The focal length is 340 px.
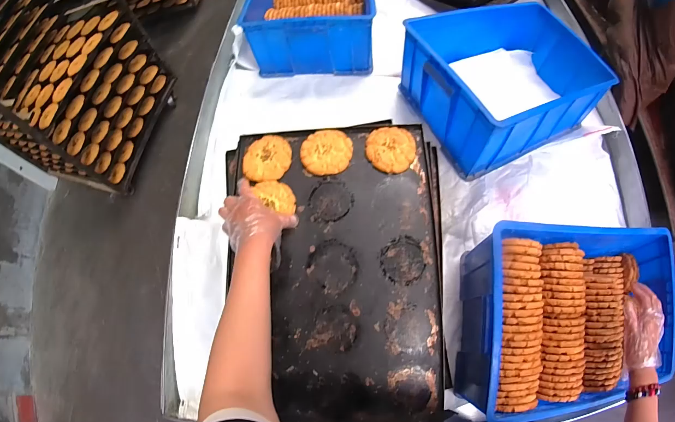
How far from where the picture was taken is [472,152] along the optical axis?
2.224 ft

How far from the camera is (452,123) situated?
0.685m

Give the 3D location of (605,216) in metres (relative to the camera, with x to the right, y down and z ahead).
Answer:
(0.752, 0.020, 0.722)

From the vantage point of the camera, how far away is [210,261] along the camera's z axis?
28.08 inches

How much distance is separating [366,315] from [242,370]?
275 millimetres

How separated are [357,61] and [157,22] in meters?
1.654

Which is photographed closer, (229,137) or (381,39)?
(229,137)

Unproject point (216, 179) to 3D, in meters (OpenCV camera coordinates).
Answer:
(-0.292, -0.075, 0.773)

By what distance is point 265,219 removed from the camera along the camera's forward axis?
0.547 metres

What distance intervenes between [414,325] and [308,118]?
0.567 meters

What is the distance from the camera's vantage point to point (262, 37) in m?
0.768

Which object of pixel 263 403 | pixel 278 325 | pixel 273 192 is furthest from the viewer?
pixel 273 192

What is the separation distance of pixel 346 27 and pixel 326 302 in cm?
63.8

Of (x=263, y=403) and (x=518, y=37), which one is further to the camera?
(x=518, y=37)

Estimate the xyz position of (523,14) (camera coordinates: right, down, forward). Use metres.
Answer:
(0.547, -0.576, 0.753)

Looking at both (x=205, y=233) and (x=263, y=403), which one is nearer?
(x=263, y=403)

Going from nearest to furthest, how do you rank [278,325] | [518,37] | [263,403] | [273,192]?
[263,403], [278,325], [273,192], [518,37]

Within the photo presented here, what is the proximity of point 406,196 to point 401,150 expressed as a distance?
9.8cm

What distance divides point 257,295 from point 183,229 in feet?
1.024

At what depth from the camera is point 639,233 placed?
507 mm

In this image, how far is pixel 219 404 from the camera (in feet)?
1.104

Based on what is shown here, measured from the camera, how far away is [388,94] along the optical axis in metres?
0.895

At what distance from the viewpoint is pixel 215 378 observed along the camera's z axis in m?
0.359
